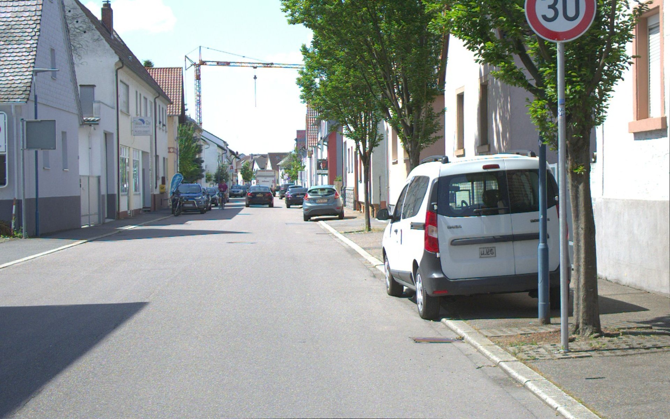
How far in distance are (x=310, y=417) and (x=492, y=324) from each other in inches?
193

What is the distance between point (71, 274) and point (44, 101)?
53.4 feet

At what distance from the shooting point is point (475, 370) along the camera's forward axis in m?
9.91

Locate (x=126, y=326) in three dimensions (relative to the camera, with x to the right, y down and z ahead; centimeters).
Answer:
(-221, 128, 1276)

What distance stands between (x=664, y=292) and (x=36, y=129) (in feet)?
74.8

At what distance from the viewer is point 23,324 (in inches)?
518

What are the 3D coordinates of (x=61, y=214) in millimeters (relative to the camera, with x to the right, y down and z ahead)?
(-8513, 300, 37483)

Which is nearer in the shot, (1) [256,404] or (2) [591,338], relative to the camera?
(1) [256,404]

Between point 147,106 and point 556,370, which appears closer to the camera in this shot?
point 556,370

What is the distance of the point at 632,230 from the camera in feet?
52.0

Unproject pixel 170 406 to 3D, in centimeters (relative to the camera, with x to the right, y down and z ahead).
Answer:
(-113, 138, 827)

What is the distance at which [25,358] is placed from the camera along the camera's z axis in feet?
34.7

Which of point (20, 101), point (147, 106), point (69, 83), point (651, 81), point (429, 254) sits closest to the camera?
point (429, 254)

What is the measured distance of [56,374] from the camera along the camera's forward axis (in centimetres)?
966

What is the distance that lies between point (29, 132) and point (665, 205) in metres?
23.5

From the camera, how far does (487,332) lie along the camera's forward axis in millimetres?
11964

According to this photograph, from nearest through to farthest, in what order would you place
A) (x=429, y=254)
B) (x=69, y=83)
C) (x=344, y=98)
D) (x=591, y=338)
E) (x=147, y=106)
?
(x=591, y=338), (x=429, y=254), (x=344, y=98), (x=69, y=83), (x=147, y=106)

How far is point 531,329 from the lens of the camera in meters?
12.1

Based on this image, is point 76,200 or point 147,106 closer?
point 76,200

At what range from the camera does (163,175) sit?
67423 millimetres

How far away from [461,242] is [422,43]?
9.69 m

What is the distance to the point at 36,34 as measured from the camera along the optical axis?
35.7m

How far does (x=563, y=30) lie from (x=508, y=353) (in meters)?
2.83
